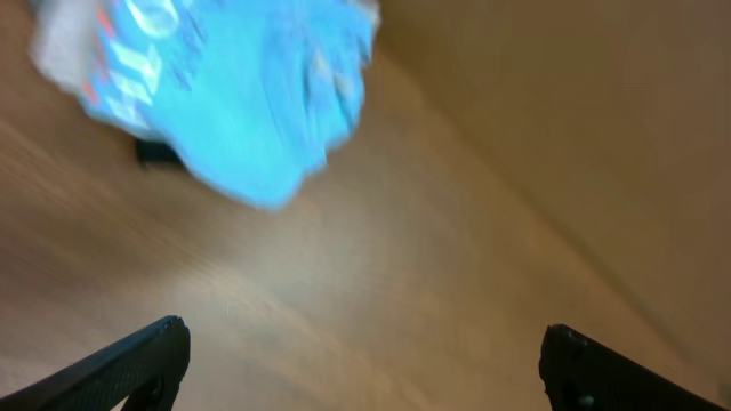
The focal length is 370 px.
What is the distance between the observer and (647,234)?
0.57 meters

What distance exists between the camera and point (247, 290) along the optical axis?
0.43 meters

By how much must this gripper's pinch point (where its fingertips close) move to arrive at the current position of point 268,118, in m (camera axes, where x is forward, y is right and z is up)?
(0.258, -0.093, 0.118)

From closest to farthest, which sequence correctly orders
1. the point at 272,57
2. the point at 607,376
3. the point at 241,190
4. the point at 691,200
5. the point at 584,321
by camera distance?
the point at 607,376, the point at 272,57, the point at 241,190, the point at 691,200, the point at 584,321

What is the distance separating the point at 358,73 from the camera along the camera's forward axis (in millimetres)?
392

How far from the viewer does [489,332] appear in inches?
23.34

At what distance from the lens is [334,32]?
1.226 feet

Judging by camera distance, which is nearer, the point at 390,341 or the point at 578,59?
the point at 578,59

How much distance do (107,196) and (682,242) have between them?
75.0cm

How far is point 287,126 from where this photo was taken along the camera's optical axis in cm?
36.1

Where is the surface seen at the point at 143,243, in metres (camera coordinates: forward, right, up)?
(0.389, -0.237, -0.039)

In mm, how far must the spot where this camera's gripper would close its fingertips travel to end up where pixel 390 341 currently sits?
443

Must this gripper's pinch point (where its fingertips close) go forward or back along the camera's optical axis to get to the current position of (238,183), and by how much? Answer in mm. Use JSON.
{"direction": "forward", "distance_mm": 278}

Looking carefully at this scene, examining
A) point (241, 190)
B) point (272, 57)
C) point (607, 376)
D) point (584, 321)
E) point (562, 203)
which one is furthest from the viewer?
point (584, 321)

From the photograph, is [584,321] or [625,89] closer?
[625,89]

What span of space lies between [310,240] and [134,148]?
0.22m

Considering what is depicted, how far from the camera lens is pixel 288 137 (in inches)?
14.43

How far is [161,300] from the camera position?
1.288 ft

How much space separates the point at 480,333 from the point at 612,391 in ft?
1.83

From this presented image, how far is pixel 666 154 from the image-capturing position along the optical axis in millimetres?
427

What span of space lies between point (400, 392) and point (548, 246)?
1.235ft

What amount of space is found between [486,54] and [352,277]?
1.074 feet

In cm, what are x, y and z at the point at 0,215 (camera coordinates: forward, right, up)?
(33.9, -33.9, -0.8)

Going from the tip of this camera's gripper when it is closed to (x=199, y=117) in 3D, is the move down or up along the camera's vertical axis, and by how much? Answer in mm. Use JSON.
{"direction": "up", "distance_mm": 114}

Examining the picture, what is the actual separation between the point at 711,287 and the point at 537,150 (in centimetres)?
37.8

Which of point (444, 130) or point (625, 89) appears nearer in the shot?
point (625, 89)

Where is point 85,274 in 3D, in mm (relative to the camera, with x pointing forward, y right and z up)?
(364, -280, -67)
